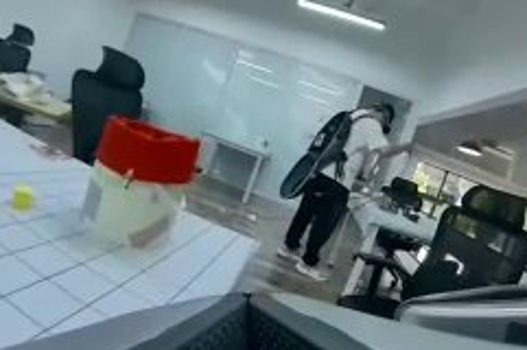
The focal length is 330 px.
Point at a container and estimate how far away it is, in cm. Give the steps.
Location: (143, 169)
Edge pixels: (93, 172), (181, 200)
Size in pixels = √((181 - 93)² + (200 - 172)²) = 92 px
Physical size ≈ 16.1 cm
Distance from the camera = focal length · physical size / size in pixels = 330 · 16.1 / 92 = 57.8 cm
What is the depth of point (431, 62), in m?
5.055
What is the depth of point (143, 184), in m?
0.532
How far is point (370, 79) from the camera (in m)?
5.208
